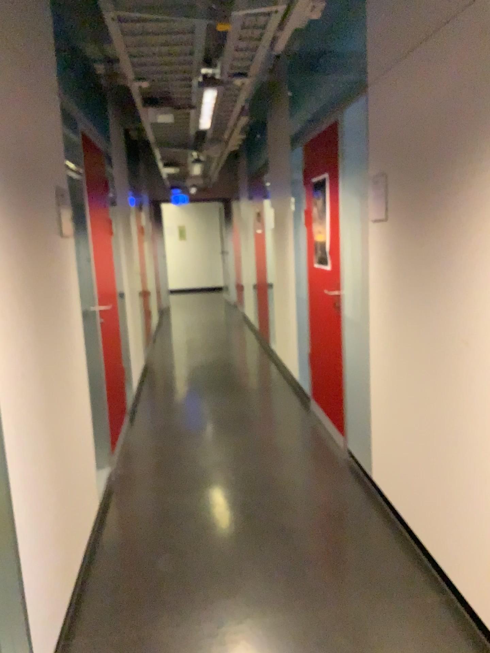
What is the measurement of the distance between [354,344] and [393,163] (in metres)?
1.21

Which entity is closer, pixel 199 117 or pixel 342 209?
pixel 342 209

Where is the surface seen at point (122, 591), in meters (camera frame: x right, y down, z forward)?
(-0.51, 1.14, 2.31)

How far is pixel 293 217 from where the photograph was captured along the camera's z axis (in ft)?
15.8

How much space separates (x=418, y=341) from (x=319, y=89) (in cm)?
267

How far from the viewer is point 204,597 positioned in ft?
7.40

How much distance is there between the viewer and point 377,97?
2607 millimetres

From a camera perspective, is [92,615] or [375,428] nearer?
[92,615]

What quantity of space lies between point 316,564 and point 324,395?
1.69 metres

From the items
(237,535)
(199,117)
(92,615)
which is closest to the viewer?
(92,615)

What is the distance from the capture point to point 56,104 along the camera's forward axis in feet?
8.03

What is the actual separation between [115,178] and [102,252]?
2.74 feet

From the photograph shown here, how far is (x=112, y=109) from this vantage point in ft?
15.0

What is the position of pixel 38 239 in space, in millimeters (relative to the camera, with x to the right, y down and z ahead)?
(-758, -293, 2029)

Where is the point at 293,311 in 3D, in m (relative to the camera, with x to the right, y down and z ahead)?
(0.44, -0.07, 4.86)

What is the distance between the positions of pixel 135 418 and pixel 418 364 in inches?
107

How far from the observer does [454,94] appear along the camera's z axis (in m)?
1.86

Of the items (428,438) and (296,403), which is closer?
(428,438)

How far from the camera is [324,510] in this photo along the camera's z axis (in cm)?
291

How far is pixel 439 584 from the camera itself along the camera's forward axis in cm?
227

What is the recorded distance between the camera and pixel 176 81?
115 inches

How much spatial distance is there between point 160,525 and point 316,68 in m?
3.57

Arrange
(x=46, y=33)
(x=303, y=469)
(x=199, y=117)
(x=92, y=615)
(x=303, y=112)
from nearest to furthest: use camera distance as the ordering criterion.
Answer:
(x=92, y=615), (x=46, y=33), (x=303, y=469), (x=199, y=117), (x=303, y=112)
